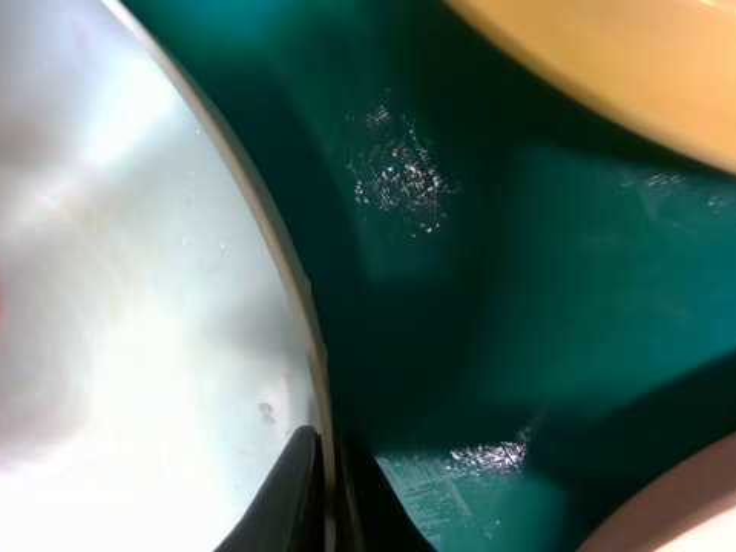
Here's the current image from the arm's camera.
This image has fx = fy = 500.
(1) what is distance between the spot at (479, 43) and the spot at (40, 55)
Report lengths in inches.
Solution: About 3.3 in.
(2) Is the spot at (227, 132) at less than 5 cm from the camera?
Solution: No.
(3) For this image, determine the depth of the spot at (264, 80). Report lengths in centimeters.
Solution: About 8.6 cm.
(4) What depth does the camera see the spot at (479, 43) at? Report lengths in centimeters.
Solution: About 7.8 cm.
